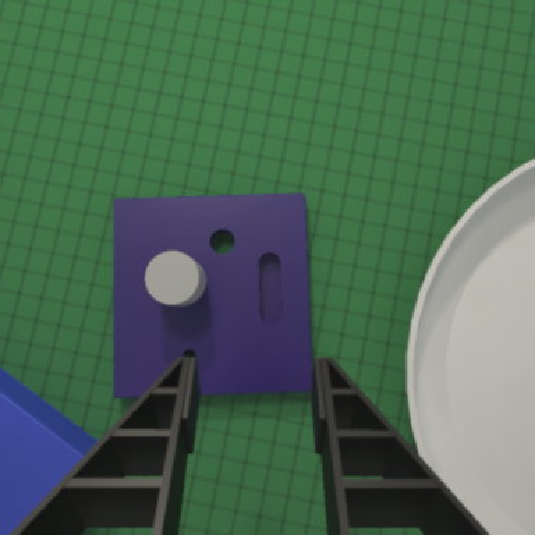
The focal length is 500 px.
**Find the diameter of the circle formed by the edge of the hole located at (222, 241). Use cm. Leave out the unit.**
1.1

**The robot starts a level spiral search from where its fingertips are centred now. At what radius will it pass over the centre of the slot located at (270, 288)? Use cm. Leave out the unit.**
2.9

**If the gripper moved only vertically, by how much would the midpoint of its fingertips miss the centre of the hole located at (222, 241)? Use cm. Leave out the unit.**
5.4

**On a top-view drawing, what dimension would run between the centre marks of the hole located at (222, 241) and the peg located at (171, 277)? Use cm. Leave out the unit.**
2.6

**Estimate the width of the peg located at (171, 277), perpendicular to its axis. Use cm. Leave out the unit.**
2.2

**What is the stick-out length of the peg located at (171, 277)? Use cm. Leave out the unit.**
2.2

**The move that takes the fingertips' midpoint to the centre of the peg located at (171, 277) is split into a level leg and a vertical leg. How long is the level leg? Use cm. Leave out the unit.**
4.8

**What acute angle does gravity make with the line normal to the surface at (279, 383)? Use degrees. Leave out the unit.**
1

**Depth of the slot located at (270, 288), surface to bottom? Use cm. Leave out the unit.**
0.7

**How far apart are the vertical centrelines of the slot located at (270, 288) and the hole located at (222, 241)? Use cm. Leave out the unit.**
3.1

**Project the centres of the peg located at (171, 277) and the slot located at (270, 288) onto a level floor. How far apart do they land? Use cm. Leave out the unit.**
4.0

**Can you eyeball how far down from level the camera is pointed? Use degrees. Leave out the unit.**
84

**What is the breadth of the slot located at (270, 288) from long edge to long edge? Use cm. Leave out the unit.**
1.0

